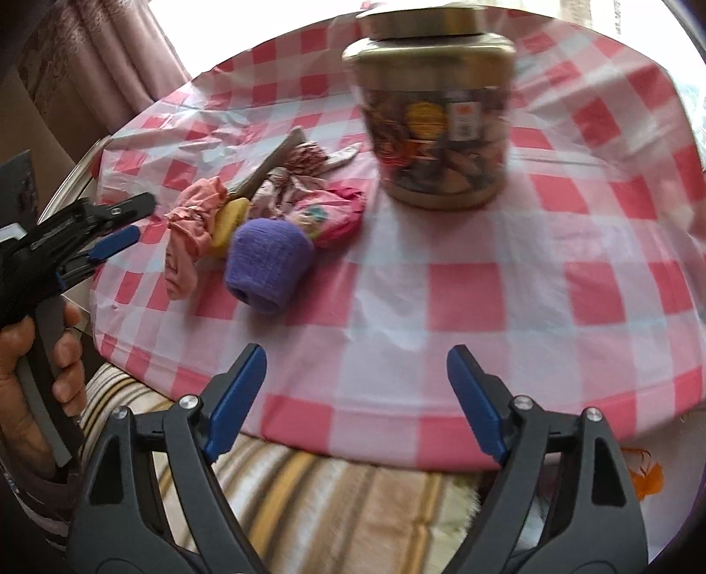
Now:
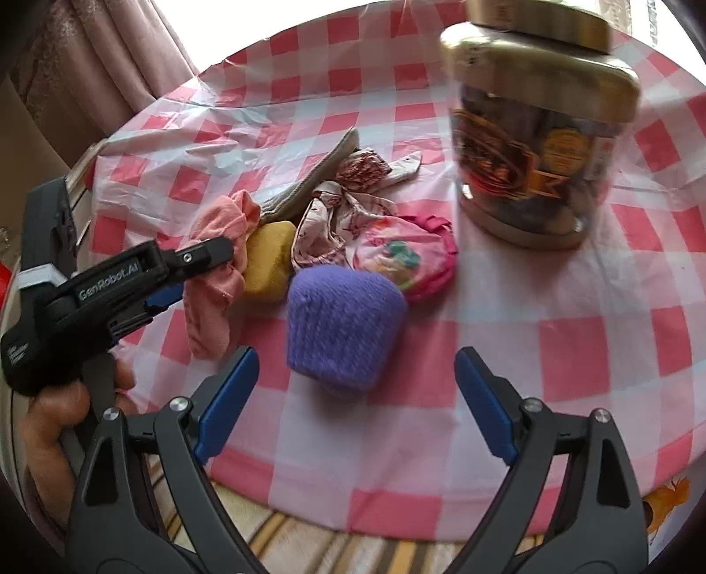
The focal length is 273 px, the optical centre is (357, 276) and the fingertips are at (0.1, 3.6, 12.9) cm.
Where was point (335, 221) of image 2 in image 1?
[281, 197]
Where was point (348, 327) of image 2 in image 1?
[261, 253]
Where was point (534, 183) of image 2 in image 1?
[410, 150]
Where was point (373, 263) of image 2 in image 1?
[295, 220]
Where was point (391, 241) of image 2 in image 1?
[313, 205]
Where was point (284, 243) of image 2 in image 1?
[240, 213]
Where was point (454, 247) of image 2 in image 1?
[361, 208]
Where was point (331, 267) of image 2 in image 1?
[259, 218]
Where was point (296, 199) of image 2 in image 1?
[253, 182]
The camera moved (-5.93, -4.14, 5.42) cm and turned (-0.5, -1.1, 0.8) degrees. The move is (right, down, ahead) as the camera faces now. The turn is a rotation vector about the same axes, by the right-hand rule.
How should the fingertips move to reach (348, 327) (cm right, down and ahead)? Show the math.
In image 1: (261, 253)
Lens distortion: small
Without the rotation = (261, 253) rotated by (0.5, 1.1, -0.8) degrees = (266, 252)
Disparity in x = 266 − 348 = -82 px
Pixels from centre = 266 − 357 = -91 px
Depth = (focal length × move right − pixels from centre × move ahead) ÷ disparity = (273 × (-5.93) − (-91) × 5.42) ÷ (-82) = (-1618.89 − (-493.22)) ÷ (-82) = -1125.67 ÷ (-82) = 13.7 cm
Right of the camera = (x − centre x) × depth ÷ focal length = (348 − 357) × 13.7 ÷ 273 = -0.5 cm
Down from the camera = (y − centre y) × depth ÷ focal length = (327 − 276) × 13.7 ÷ 273 = 2.6 cm
Offset = (right, down, depth) − fingertips = (-0.5, 2.6, 13.7) − (0.1, 3.6, 12.9) = (-0.6, -1.0, 0.8) cm
Between the fingers? maybe
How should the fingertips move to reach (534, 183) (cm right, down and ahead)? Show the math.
In image 1: (410, 150)
Lens distortion: too large to triangulate
Depth by eye ≈ 12.5 cm
Right of the camera ≈ 10.2 cm
Down from the camera ≈ -5.3 cm
Offset = (right, down, depth) − fingertips = (10.2, -5.3, 12.5) − (0.1, 3.6, 12.9) = (10.1, -8.9, -0.4) cm
Between the fingers? no
